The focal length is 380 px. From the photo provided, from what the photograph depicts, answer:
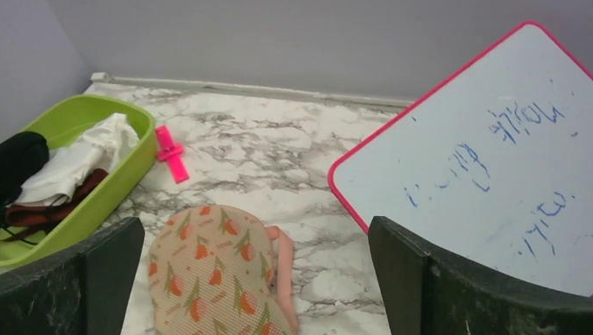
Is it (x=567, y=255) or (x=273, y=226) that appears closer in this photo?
(x=567, y=255)

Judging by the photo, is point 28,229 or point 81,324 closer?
point 81,324

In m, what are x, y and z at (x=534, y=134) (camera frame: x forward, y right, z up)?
(0.498, 0.301, 0.041)

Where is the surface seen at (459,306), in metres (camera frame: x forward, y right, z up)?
(0.081, 0.034, -0.030)

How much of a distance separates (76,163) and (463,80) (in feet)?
1.994

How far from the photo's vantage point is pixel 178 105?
0.822 m

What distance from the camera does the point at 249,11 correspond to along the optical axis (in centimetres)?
71.5

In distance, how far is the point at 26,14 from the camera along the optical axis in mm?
788

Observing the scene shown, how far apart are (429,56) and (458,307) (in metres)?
0.675

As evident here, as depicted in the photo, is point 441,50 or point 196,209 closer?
point 196,209

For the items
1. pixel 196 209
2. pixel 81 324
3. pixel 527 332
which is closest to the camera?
pixel 527 332

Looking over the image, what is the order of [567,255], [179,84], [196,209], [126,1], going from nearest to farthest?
[567,255]
[196,209]
[126,1]
[179,84]

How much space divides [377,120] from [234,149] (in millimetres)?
275

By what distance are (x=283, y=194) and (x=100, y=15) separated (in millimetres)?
602

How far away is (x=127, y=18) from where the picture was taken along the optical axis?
805mm

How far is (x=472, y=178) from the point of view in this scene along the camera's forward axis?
45.6 centimetres

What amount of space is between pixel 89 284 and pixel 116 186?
0.567 m

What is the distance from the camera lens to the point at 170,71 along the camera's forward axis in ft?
2.935

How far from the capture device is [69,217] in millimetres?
539

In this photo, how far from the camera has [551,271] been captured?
1.441 feet

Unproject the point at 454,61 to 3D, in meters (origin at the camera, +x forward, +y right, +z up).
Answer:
(0.678, 0.273, 0.185)

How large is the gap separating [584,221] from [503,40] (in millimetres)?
258

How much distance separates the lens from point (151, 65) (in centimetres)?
89.5
